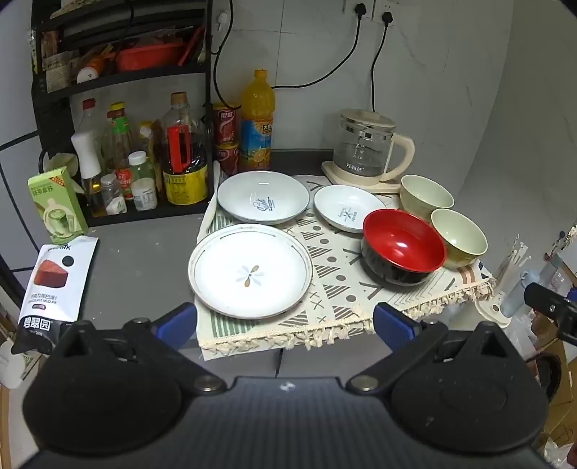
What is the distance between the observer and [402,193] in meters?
0.616

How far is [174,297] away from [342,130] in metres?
0.542

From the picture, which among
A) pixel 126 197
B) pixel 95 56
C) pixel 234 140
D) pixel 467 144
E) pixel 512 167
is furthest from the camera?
pixel 467 144

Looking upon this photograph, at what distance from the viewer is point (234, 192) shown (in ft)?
1.955

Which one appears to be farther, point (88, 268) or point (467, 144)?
point (467, 144)

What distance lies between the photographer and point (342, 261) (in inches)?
19.53

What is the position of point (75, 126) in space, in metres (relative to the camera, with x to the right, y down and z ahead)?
(-0.555, -0.299, 0.487)

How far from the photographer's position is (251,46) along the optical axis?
0.526 metres

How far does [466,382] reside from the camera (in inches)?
2.01

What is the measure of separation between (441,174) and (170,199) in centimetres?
105.4

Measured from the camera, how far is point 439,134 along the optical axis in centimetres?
85.7

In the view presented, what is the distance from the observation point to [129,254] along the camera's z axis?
455mm

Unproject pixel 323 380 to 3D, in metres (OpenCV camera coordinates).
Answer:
(0.009, 0.035, 0.060)

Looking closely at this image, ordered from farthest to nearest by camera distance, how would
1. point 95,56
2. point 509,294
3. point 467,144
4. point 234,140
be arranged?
1. point 467,144
2. point 509,294
3. point 234,140
4. point 95,56

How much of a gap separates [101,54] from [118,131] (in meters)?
0.187

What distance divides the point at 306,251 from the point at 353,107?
0.513 m

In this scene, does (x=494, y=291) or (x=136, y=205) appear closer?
(x=136, y=205)

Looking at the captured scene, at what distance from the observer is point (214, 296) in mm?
393

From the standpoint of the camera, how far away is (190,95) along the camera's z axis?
0.561 m

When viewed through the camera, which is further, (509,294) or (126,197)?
(509,294)

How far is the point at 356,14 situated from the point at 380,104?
0.300 metres

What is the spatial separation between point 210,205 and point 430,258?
1.466 feet

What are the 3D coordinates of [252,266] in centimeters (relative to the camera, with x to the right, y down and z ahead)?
(-6.0, 4.4, 45.7)
